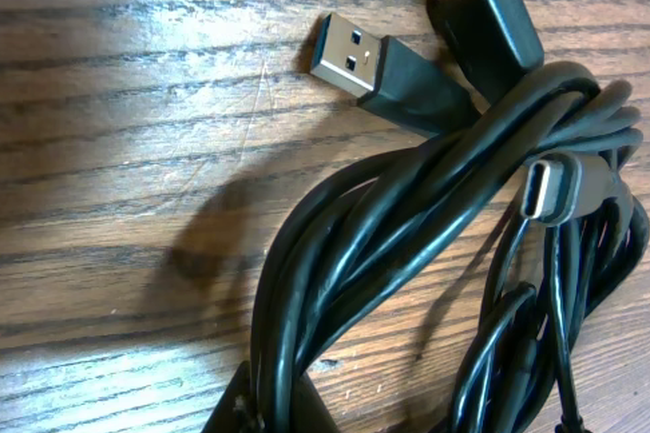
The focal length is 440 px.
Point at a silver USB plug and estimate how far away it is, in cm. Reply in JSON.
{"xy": [347, 56], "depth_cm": 8.8}
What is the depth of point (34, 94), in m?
0.070
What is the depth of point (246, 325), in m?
0.107
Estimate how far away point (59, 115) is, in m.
0.072
